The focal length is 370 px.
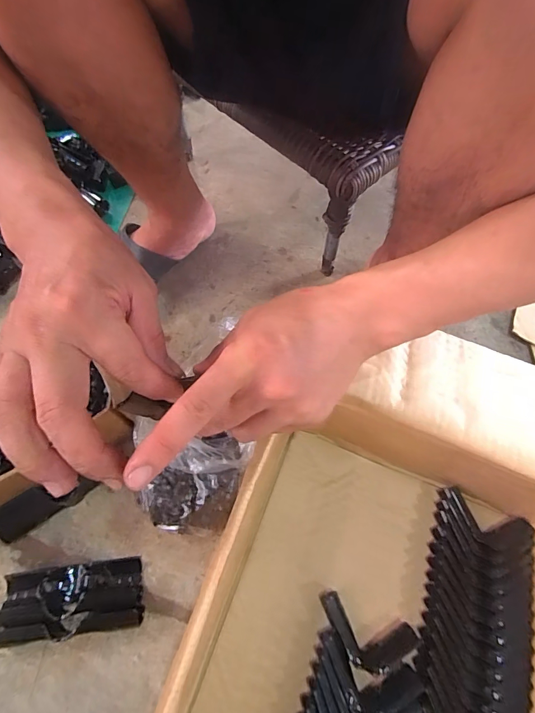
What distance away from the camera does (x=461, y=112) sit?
19.7 centimetres

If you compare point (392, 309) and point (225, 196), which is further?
point (225, 196)

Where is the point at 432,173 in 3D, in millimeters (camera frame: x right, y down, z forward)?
(120, -135, 250)

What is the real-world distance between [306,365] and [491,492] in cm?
30.2

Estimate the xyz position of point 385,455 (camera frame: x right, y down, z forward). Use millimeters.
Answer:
(137, 106, 449)

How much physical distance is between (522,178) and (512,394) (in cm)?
23.6

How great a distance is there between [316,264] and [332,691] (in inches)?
19.23

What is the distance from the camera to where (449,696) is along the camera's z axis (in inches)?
14.67

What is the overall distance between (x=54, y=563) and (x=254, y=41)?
0.549 m

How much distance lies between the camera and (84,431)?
7.91 inches

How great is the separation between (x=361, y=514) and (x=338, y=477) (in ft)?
0.143

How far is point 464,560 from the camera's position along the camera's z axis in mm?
406

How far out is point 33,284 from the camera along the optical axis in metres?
0.212

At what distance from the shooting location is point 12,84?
255 millimetres

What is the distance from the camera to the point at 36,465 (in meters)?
0.204

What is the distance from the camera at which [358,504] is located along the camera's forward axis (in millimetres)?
442

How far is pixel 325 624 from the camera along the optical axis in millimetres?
408

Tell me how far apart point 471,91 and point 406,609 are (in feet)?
1.487

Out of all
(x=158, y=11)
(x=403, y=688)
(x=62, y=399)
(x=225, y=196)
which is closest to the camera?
(x=62, y=399)

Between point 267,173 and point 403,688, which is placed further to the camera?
point 267,173

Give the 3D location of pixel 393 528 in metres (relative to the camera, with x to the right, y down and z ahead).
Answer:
(0.136, 0.177, 0.433)

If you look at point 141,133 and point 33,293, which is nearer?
point 33,293

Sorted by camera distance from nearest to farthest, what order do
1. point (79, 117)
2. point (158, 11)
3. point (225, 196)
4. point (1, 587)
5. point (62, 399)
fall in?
point (62, 399), point (158, 11), point (79, 117), point (1, 587), point (225, 196)
